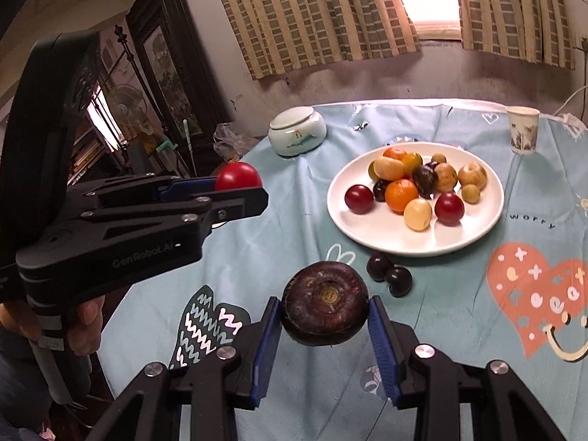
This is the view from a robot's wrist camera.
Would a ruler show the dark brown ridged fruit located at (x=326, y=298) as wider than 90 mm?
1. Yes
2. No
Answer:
2.
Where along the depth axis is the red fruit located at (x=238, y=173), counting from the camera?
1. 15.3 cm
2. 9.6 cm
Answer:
1.
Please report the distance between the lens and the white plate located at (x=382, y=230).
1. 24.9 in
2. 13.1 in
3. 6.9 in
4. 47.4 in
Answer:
2.
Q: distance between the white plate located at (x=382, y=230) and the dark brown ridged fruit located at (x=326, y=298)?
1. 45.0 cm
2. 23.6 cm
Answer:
2.
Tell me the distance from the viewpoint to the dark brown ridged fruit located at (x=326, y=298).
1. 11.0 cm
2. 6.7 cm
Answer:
1.
